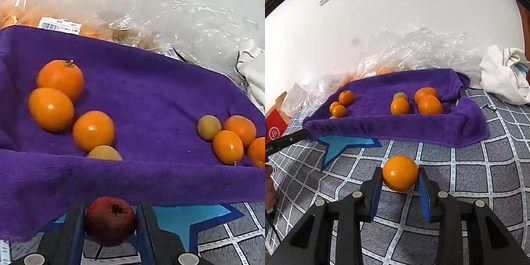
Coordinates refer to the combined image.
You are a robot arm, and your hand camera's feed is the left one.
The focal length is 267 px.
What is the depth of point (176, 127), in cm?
27.9
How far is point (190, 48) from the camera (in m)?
0.414
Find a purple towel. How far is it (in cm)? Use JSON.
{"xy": [157, 97], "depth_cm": 31.7}
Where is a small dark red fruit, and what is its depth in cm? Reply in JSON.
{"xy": [110, 220], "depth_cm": 11.0}
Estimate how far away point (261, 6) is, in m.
0.503
